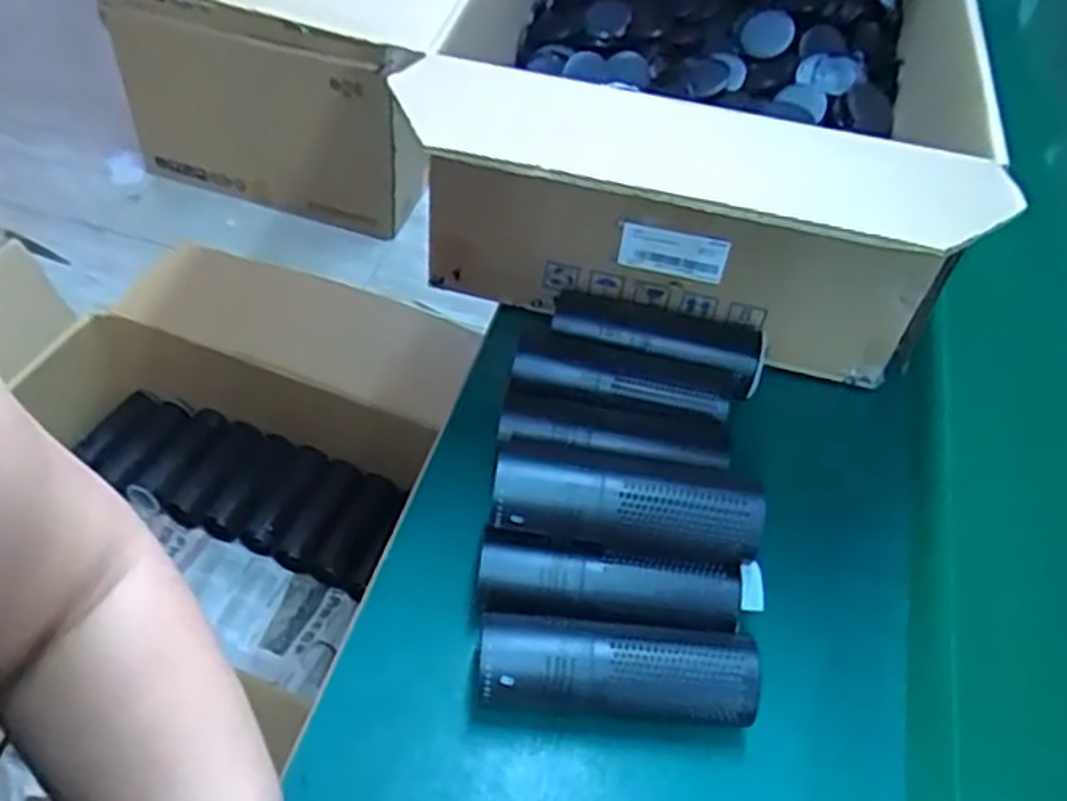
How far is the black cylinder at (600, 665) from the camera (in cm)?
53.9
